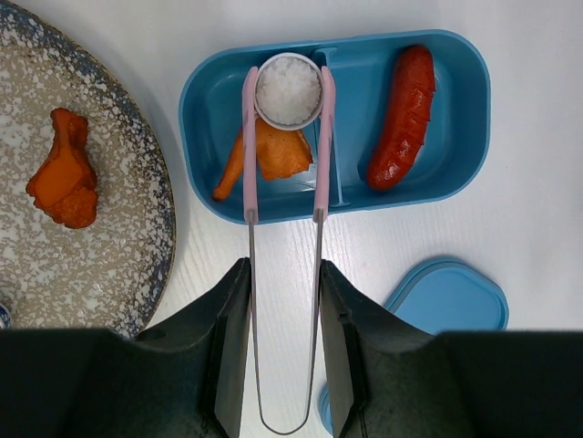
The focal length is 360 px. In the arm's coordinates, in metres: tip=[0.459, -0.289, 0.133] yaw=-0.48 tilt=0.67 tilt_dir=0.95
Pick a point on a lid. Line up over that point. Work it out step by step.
Lid: pixel (444, 296)
Spot straight below the gripper: (274, 226)
Error right in the image ≈ 0.138 m
Error up in the image ≈ -0.064 m
Image right, in the arm's axes = (cos(yaw), sin(yaw)) = (cos(-0.48), sin(-0.48)) = (0.887, -0.462)
Image up, in the arm's axes = (-sin(yaw), cos(yaw)) = (0.462, 0.887)
Move = error right × image right + error up × image up = 0.138 × (0.887, -0.462) + (-0.064) × (0.462, 0.887) = (0.093, -0.121) m
Goal = tip + move = (0.459, -0.289) + (0.093, -0.121) = (0.552, -0.410) m
Distance to move = √(0.093² + (-0.121)²) = 0.153 m
Lined up before the move (within 0.02 m)? 0.153 ≥ 0.02, so no
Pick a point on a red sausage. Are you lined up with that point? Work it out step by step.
Red sausage: pixel (402, 140)
Spot straight below the gripper: (274, 226)
Error right in the image ≈ 0.083 m
Error up in the image ≈ 0.055 m
Image right, in the arm's axes = (cos(yaw), sin(yaw)) = (cos(-0.48), sin(-0.48)) = (0.887, -0.462)
Image up, in the arm's axes = (-sin(yaw), cos(yaw)) = (0.462, 0.887)
Move = error right × image right + error up × image up = 0.083 × (0.887, -0.462) + 0.055 × (0.462, 0.887) = (0.099, 0.010) m
Goal = tip + move = (0.459, -0.289) + (0.099, 0.010) = (0.558, -0.279) m
Distance to move = √(0.099² + 0.010²) = 0.100 m
Lined up (within 0.02 m)? 0.100 ≥ 0.02, so no
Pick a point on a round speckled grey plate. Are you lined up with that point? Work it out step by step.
Round speckled grey plate: pixel (97, 276)
Spot straight below the gripper: (274, 226)
Error right in the image ≈ -0.126 m
Error up in the image ≈ -0.041 m
Image right, in the arm's axes = (cos(yaw), sin(yaw)) = (cos(-0.48), sin(-0.48)) = (0.887, -0.462)
Image up, in the arm's axes = (-sin(yaw), cos(yaw)) = (0.462, 0.887)
Move = error right × image right + error up × image up = -0.126 × (0.887, -0.462) + (-0.041) × (0.462, 0.887) = (-0.131, 0.022) m
Goal = tip + move = (0.459, -0.289) + (-0.131, 0.022) = (0.328, -0.267) m
Distance to move = √((-0.131)² + 0.022²) = 0.133 m
Lined up (within 0.02 m)? 0.133 ≥ 0.02, so no
